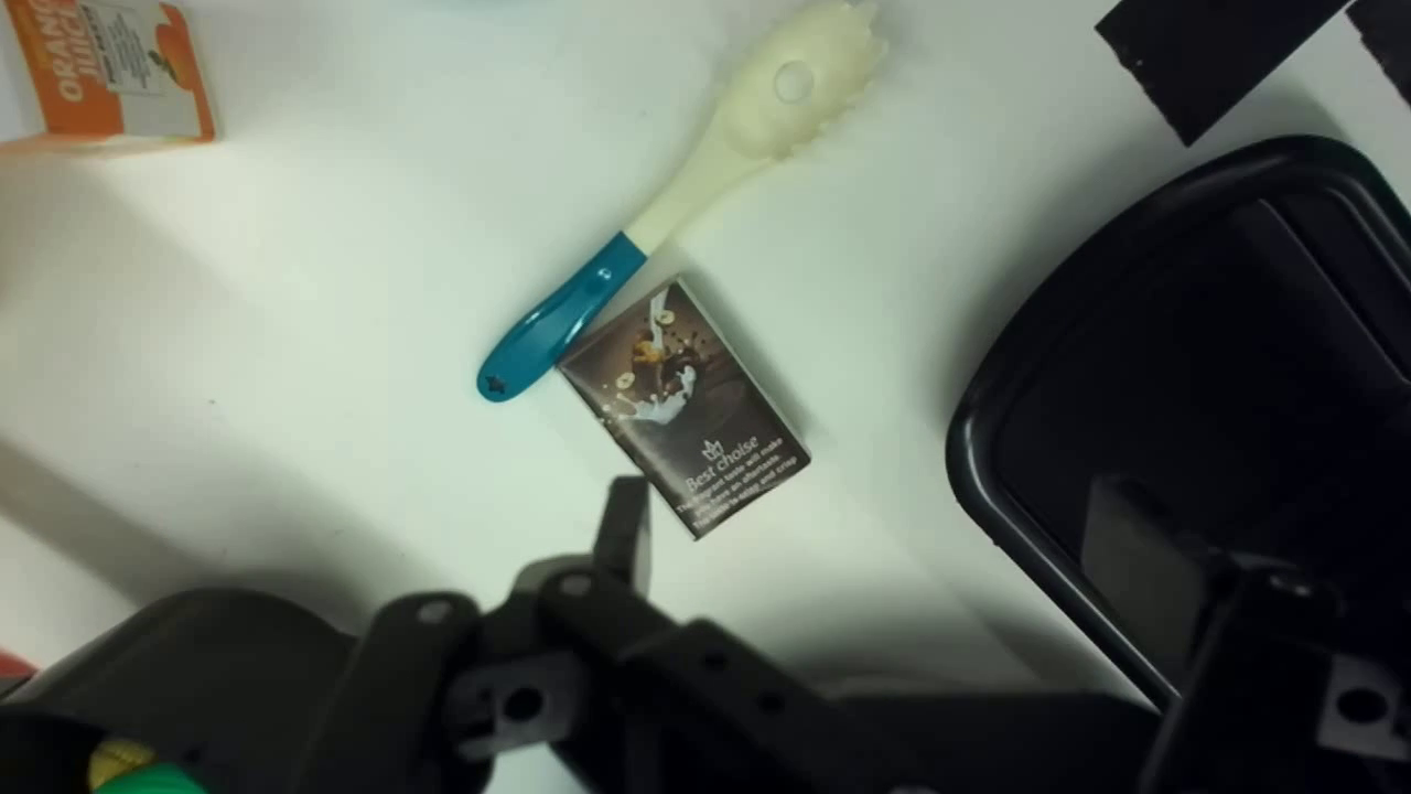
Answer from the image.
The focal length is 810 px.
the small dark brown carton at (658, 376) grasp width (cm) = 4.6
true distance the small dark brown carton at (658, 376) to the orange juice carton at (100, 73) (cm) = 15.9
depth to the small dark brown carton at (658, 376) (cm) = 25.2
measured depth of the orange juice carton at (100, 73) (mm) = 194
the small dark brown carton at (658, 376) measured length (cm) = 7.4
